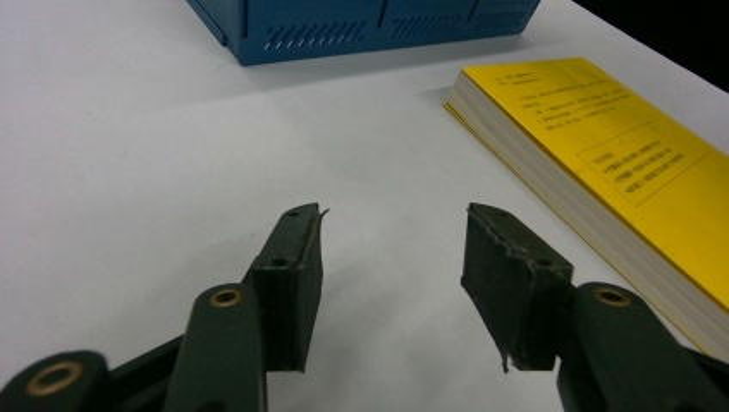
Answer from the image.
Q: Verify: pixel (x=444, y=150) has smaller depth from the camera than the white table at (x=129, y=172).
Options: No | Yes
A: No
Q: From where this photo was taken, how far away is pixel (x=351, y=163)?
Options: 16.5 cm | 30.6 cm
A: 16.5 cm
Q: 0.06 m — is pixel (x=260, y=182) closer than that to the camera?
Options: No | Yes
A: No
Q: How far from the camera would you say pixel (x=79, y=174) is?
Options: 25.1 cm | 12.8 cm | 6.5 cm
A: 12.8 cm
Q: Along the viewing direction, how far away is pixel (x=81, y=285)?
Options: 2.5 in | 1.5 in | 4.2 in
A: 4.2 in
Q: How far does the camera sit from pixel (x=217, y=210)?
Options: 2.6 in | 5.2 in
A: 5.2 in
